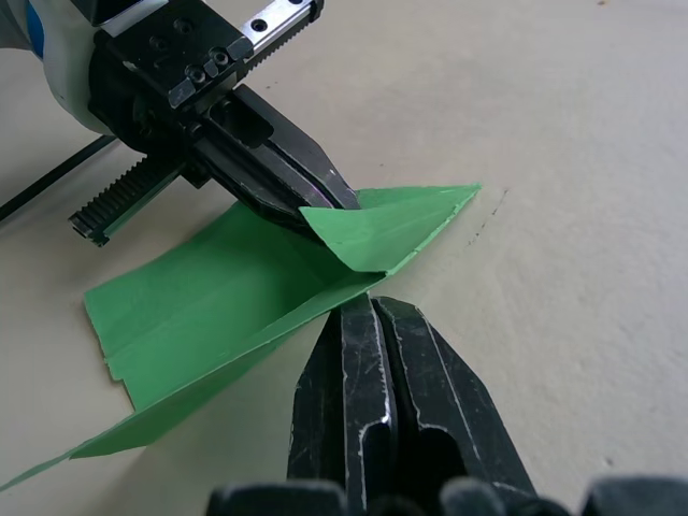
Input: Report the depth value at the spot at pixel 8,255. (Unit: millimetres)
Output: 204 millimetres
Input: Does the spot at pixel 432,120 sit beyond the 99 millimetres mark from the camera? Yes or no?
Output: Yes
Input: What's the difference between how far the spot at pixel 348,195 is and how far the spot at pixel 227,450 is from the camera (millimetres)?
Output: 30 millimetres
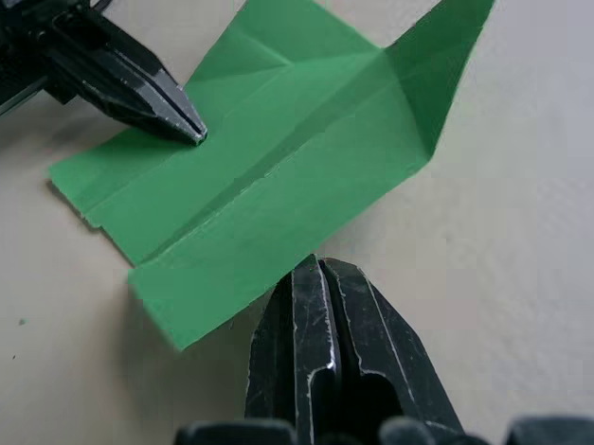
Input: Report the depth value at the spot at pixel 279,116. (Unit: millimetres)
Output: 143 millimetres
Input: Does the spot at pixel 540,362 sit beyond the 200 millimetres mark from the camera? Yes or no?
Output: No
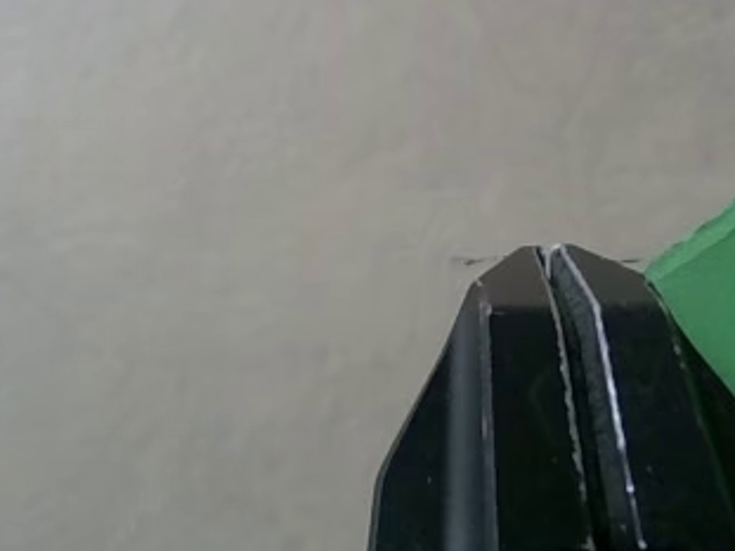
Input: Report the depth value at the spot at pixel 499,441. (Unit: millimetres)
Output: 64 millimetres
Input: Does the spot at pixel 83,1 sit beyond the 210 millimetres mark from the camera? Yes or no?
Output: No
